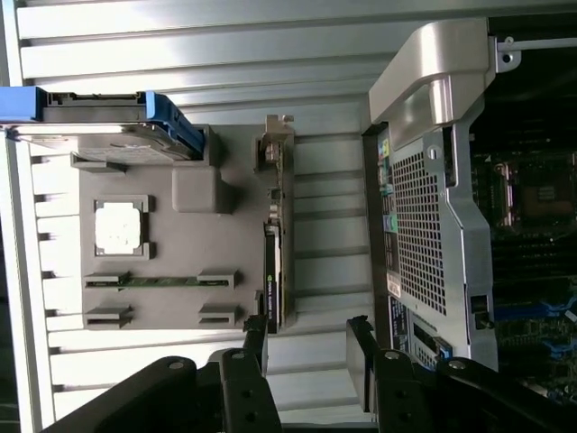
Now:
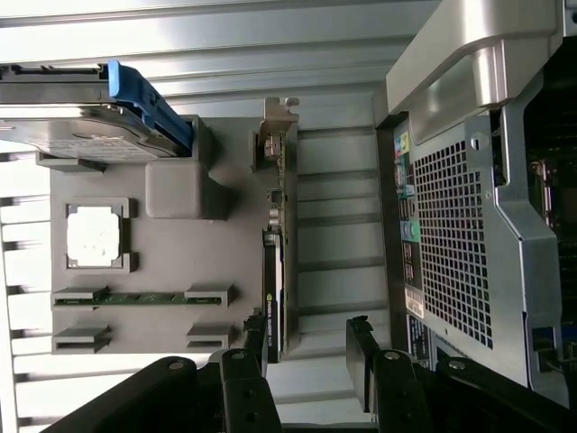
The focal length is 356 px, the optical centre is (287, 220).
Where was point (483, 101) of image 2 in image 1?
[437, 121]
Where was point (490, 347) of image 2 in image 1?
[445, 314]
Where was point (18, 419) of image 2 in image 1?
[52, 385]
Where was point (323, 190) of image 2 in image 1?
[317, 188]
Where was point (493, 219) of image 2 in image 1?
[445, 213]
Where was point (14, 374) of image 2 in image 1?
[49, 348]
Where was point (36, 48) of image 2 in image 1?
[65, 63]
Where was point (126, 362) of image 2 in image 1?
[146, 337]
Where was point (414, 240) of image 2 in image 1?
[393, 231]
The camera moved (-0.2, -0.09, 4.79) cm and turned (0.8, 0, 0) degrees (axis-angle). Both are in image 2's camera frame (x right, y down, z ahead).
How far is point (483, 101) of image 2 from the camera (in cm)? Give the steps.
In image 1: (437, 121)
Lens distortion: small
Corrected for the turn = (437, 121) rotated by (-0.8, 0, 0) degrees = (436, 126)
Shift in x = 436 - 483 = -47 px
Pixels from centre = 436 - 287 = 149 px
Depth = (focal length × move right - pixels from centre × move ahead) / shift = (356 × (-0.2) - 149 × 4.79) / (-47) = (-71.2 - 713.71) / (-47) = -784.91 / (-47) = 16.7 cm
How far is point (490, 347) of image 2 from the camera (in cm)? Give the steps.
In image 1: (445, 314)
Lens distortion: small
Corrected for the turn = (445, 314) rotated by (-0.8, 0, 0) degrees = (446, 319)
Shift in x = 446 - 490 = -44 px
Pixels from centre = 446 - 287 = 159 px
Depth = (focal length × move right - pixels from centre × move ahead) / shift = (356 × (-0.2) - 159 × 4.79) / (-44) = (-71.2 - 761.61) / (-44) = -832.81 / (-44) = 18.9 cm
